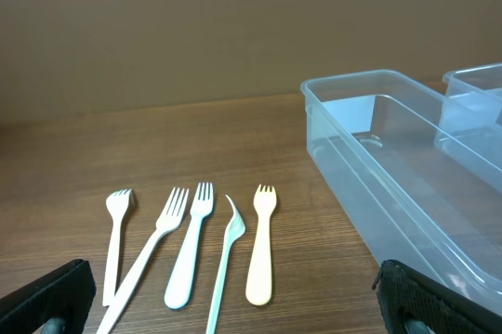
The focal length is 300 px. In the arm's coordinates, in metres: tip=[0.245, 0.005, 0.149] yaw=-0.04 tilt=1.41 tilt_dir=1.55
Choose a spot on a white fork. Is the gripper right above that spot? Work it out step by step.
White fork: at (178, 291)
Going straight down, the gripper lands: below the image
Gap right in the image ≈ -0.066 m
Gap up in the image ≈ 0.095 m
Image right, in the arm's axes = (cos(yaw), sin(yaw)) = (cos(-0.04), sin(-0.04)) = (0.999, -0.040)
Image up, in the arm's axes = (-sin(yaw), cos(yaw)) = (0.040, 0.999)
Move = gap right × image right + gap up × image up = -0.066 × (0.999, -0.040) + 0.095 × (0.040, 0.999) = (-0.062, 0.098) m
Target = tip + move = (0.245, 0.005) + (-0.062, 0.098) = (0.183, 0.103) m
Distance to move = √((-0.062)² + 0.098²) = 0.116 m
Lined up (within 0.02 m)? 0.116 ≥ 0.02, so no
